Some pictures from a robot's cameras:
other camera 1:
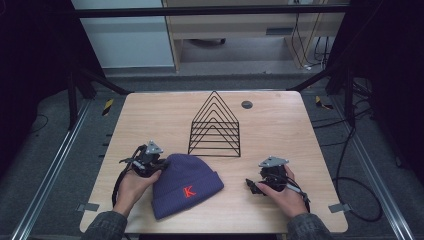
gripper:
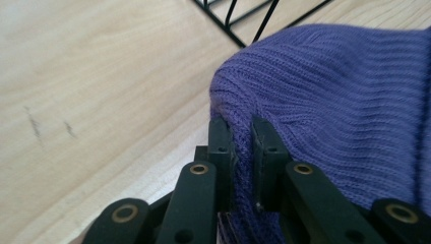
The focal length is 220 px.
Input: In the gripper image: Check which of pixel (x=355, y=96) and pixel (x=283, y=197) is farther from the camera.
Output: The farther one is pixel (x=355, y=96).
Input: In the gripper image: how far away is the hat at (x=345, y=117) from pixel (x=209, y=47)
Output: Somewhere around 114 mm.
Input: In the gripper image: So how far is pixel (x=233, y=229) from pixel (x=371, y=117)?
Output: Close to 116 mm.
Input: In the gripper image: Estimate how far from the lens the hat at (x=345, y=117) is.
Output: 142 mm.
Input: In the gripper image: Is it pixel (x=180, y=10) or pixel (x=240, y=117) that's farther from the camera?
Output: Pixel (x=180, y=10), it's more distant.
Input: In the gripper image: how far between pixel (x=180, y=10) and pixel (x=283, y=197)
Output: I'd say 187 mm.
